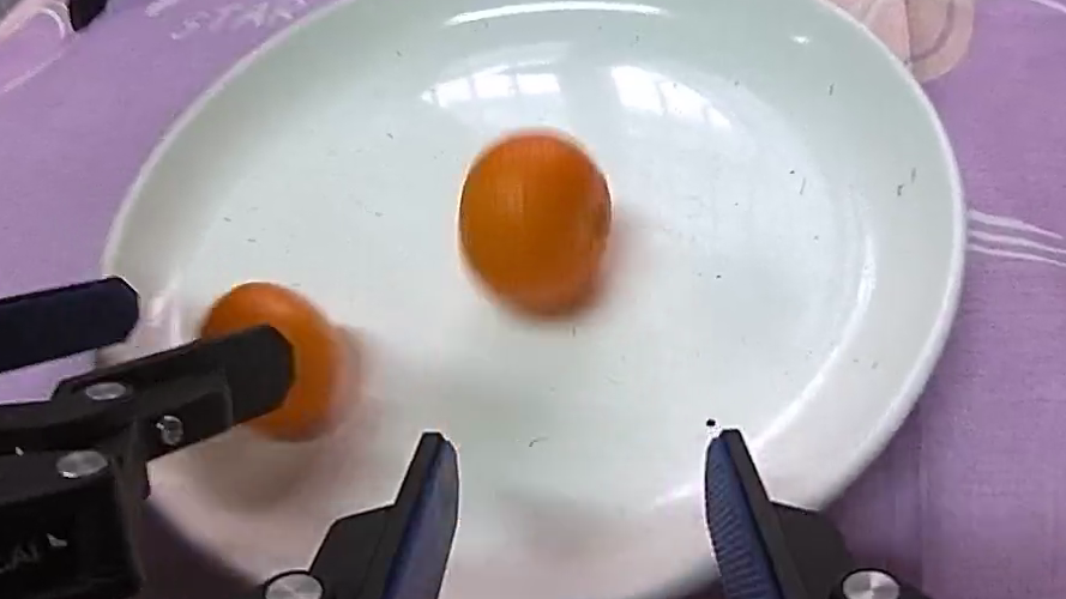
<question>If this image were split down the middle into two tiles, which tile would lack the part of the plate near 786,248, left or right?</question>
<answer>left</answer>
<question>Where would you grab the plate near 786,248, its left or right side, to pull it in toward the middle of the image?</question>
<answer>left</answer>
